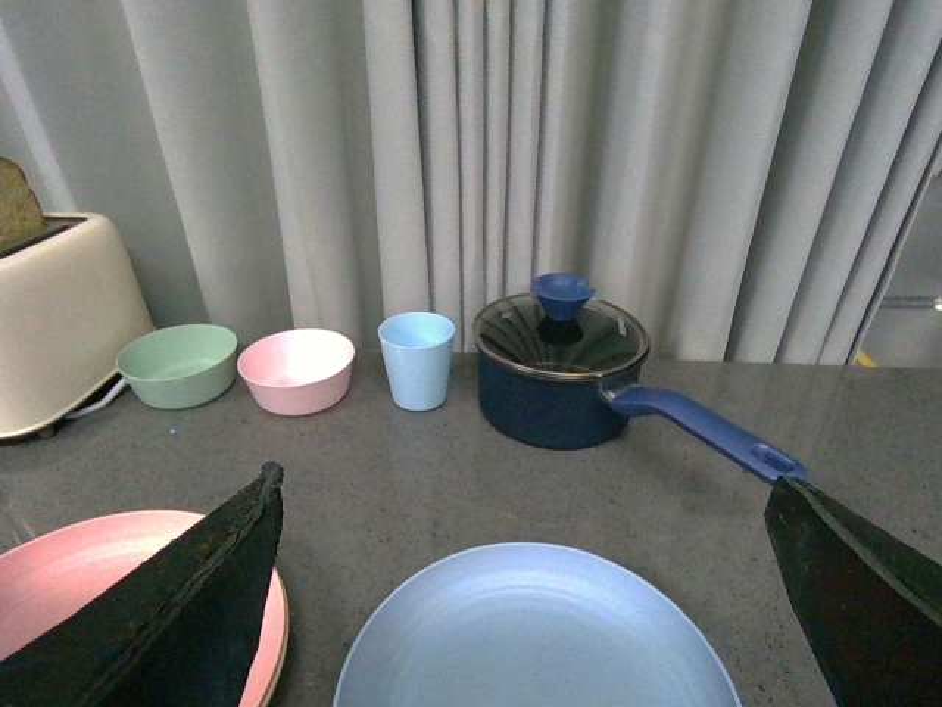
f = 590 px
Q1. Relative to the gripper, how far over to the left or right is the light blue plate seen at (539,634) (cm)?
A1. Right 3.5 centimeters.

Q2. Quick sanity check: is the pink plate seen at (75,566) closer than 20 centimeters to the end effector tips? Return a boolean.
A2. False

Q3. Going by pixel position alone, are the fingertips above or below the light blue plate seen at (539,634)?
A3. Above.

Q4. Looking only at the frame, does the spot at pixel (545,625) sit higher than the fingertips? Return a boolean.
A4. False.

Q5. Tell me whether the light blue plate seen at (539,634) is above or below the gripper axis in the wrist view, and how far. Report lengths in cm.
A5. Down 27.1 centimeters.

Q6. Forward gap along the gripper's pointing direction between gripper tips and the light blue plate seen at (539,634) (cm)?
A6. 16.2 centimeters.

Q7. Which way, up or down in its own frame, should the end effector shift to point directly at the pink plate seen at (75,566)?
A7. Down.

